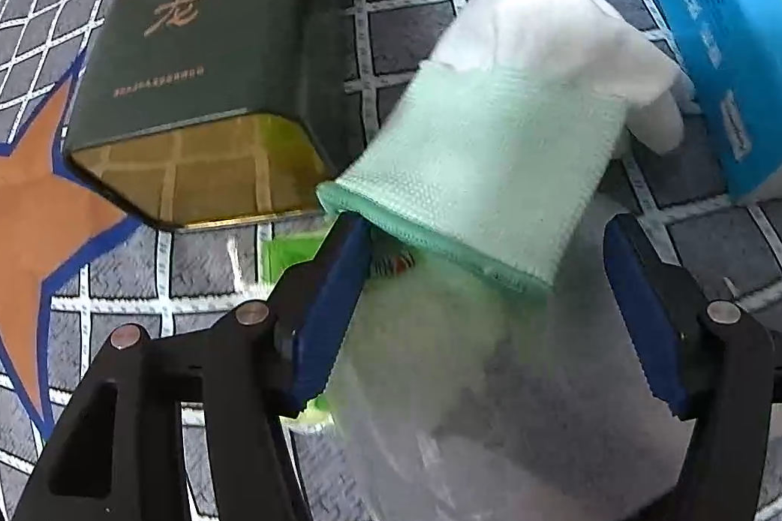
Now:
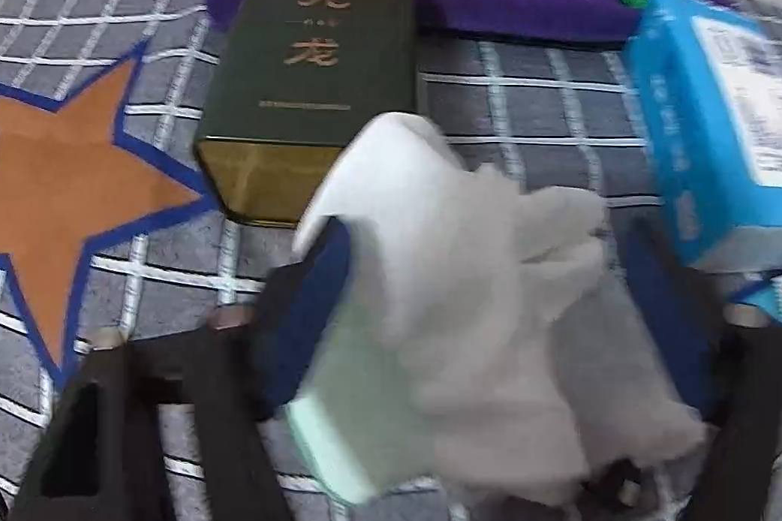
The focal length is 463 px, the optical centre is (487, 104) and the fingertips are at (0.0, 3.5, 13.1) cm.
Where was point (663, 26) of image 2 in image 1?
out of view
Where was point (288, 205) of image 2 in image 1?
[223, 201]
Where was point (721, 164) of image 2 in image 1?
[770, 44]
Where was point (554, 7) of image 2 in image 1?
out of view
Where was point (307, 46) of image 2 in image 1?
[169, 8]
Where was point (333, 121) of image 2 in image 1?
[203, 89]
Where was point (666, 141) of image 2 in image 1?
[695, 26]
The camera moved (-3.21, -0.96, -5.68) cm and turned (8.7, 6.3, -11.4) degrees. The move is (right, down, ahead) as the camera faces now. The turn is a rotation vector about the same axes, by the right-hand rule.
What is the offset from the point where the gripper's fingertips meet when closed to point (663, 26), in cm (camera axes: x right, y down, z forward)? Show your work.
Same point in image 1: out of view, so can't triangulate
Depth by eye: about 24.9 cm
Right of the camera: about 10.1 cm
Down from the camera: about -4.5 cm
From the fingertips = (right, down, depth) - fingertips = (10.1, -4.5, 24.9) - (0.0, 3.5, 13.1) = (10.1, -8.0, 11.8) cm
Between the fingers? no
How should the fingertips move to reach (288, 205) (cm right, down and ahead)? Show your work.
Same point in image 1: (223, 201)
Lens distortion: too large to triangulate
Depth by eye: about 16.4 cm
Right of the camera: about -7.7 cm
Down from the camera: about 3.9 cm
From the fingertips = (right, down, depth) - fingertips = (-7.7, 3.9, 16.4) - (0.0, 3.5, 13.1) = (-7.7, 0.4, 3.3) cm
Between the fingers? no
